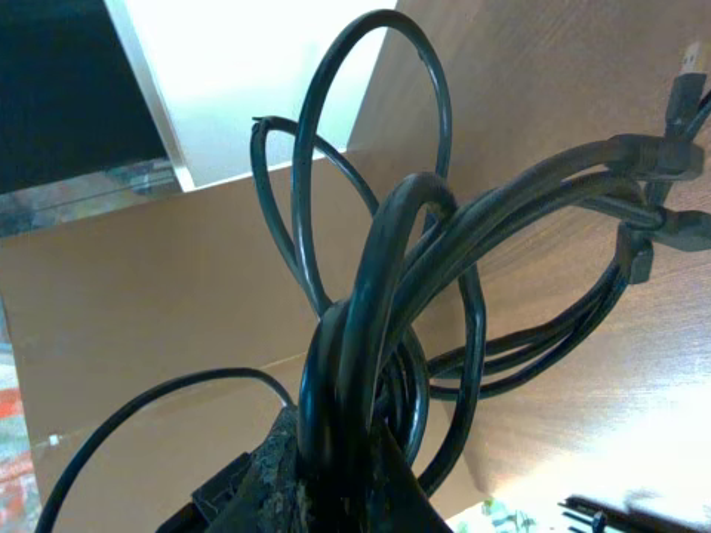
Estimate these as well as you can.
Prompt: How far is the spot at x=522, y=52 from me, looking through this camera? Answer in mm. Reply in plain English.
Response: The spot at x=522, y=52 sits about 498 mm away.

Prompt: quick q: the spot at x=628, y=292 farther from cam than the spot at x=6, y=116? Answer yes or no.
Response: No

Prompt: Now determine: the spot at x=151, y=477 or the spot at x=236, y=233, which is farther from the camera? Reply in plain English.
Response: The spot at x=236, y=233 is farther.

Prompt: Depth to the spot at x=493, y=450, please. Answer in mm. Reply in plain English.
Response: The camera is 859 mm from the spot at x=493, y=450.

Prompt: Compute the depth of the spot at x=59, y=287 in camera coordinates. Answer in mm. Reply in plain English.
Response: Estimated at 921 mm.

